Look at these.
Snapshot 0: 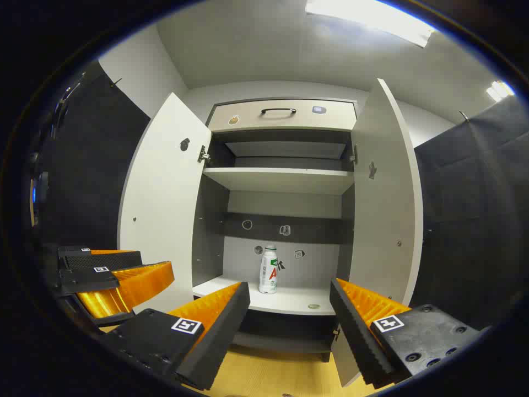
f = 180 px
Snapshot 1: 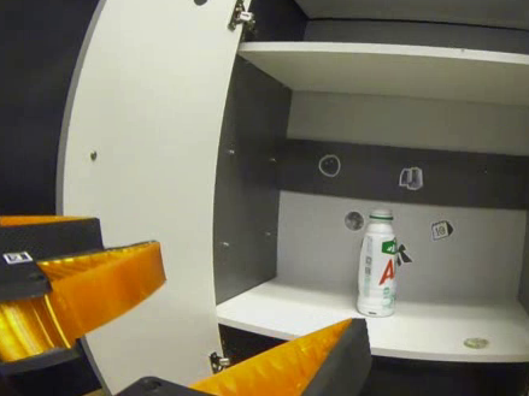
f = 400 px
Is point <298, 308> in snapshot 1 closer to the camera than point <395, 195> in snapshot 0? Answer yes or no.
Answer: no
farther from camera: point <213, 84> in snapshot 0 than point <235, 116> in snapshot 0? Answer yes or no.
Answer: yes
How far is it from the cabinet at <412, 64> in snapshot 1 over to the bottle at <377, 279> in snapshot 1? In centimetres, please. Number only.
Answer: 37.2
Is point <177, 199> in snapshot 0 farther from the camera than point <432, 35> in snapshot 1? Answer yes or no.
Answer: no
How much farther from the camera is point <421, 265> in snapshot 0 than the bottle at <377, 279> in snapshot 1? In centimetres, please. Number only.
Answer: 13.7
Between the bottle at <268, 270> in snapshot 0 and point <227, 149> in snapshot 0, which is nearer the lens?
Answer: bottle at <268, 270> in snapshot 0
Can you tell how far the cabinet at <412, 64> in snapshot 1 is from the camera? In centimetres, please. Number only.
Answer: 48.0
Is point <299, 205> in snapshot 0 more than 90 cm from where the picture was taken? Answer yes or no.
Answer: no
